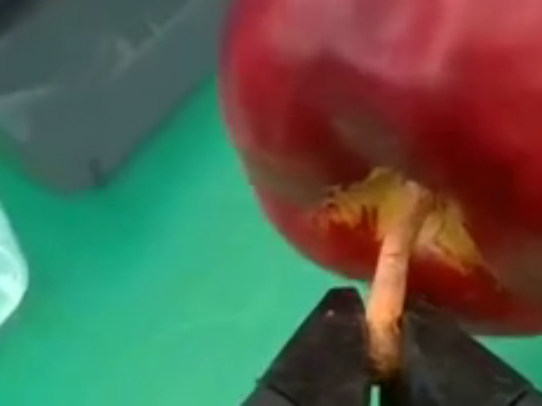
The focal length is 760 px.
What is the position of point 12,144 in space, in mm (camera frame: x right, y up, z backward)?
(-112, 26, -335)

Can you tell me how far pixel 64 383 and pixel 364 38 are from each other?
26.0 centimetres

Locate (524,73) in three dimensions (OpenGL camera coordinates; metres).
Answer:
(0.027, 0.014, -0.080)

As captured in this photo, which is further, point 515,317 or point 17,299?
point 17,299

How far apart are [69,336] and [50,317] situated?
0.013 m

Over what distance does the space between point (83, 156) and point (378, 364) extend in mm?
277

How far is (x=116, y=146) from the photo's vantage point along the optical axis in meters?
0.356

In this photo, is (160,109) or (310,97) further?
(160,109)

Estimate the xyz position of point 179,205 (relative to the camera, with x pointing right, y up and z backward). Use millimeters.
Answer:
(-42, -1, -352)

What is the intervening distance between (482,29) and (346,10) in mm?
16

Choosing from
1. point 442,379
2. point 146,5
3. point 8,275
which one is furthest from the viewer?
point 146,5

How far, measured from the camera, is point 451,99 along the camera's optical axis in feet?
0.269

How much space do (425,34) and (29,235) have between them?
0.297 meters

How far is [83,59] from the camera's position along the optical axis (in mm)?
404

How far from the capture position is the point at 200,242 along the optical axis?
1.115 ft

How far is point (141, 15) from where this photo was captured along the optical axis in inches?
16.46

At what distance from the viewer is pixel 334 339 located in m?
0.091

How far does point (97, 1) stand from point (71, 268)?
6.62 inches

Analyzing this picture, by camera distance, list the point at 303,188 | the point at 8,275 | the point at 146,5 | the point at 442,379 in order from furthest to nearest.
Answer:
1. the point at 146,5
2. the point at 8,275
3. the point at 303,188
4. the point at 442,379

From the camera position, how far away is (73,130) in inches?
13.09

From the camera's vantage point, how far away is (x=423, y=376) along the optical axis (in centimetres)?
7.9

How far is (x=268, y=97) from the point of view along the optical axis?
0.309 ft

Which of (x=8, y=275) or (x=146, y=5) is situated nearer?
(x=8, y=275)
